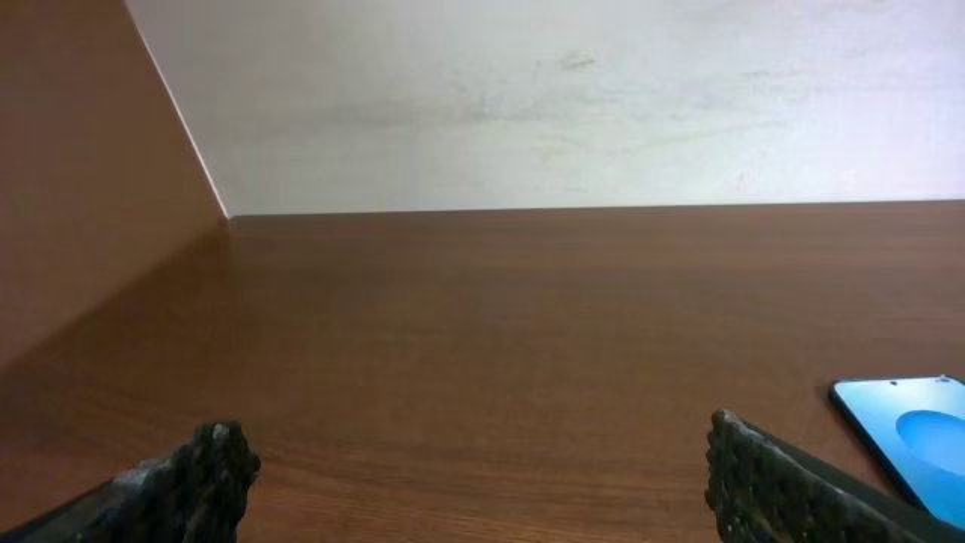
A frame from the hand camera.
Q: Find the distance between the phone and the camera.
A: roughly 283 mm
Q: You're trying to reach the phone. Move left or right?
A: right
